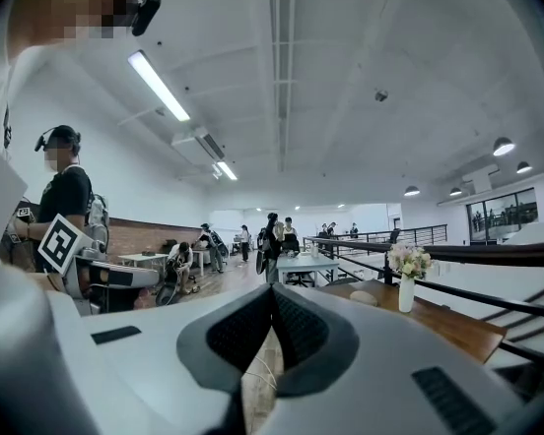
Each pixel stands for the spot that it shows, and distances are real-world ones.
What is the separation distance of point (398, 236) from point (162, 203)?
8.011m

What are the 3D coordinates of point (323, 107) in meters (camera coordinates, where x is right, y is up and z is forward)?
(0.998, 2.117, 2.366)

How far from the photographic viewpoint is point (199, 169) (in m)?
3.929

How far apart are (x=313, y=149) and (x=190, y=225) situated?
14.522 feet

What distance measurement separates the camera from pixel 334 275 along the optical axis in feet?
5.678

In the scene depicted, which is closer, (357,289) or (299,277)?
(357,289)

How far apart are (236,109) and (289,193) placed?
3.108 meters

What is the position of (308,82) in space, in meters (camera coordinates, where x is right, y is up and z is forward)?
(0.590, 2.172, 1.825)

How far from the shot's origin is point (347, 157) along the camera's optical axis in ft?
13.390

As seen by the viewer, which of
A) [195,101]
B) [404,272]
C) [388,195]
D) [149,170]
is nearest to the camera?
[404,272]

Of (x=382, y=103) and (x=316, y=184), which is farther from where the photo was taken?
(x=316, y=184)

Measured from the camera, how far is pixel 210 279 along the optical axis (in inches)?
137.56

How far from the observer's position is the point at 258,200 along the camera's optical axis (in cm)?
503.7

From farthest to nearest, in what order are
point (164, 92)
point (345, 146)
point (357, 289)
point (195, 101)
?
point (345, 146)
point (195, 101)
point (164, 92)
point (357, 289)

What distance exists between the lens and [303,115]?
8.581 feet

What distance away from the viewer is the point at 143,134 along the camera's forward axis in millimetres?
2310

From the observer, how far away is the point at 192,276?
138.80 inches

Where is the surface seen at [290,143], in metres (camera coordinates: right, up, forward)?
(0.467, 1.912, 3.541)

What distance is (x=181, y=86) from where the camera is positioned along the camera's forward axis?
5.272 feet

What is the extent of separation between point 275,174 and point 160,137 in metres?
3.563

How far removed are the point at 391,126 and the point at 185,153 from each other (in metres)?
4.581

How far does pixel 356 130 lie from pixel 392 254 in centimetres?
350.9

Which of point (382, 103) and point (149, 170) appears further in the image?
point (149, 170)
